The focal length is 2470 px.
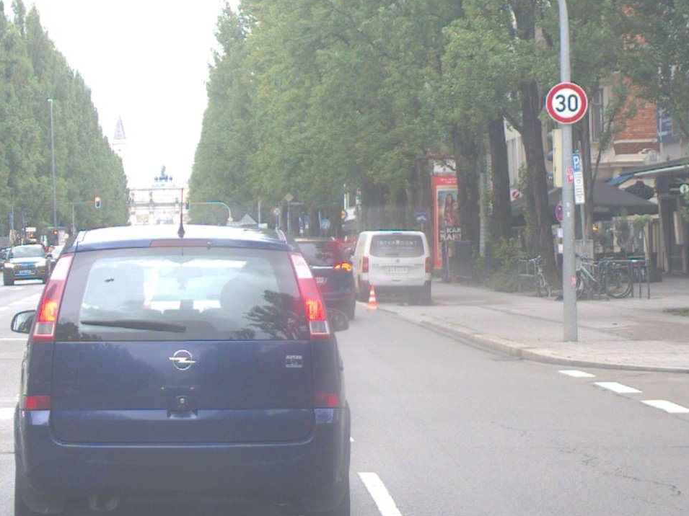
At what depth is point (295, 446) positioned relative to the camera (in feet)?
37.8

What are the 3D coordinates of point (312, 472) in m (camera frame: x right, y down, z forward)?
(-0.15, 0.99, 11.51)

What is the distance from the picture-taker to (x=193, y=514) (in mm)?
11401

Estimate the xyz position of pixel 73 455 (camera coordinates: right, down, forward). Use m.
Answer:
(-1.27, 0.92, 11.52)

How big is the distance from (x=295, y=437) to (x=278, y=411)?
0.14 meters

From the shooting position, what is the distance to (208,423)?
11438 millimetres

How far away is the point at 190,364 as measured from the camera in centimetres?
1149

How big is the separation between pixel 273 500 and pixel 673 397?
14.7 m

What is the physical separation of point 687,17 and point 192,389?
35.3m

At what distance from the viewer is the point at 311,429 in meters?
11.6

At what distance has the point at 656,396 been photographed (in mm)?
25499

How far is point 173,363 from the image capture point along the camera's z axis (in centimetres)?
1150

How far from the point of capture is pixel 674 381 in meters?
28.5

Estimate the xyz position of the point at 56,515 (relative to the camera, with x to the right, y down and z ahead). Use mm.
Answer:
(-1353, 1206, 11599)

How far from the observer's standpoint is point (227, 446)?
11.5 metres
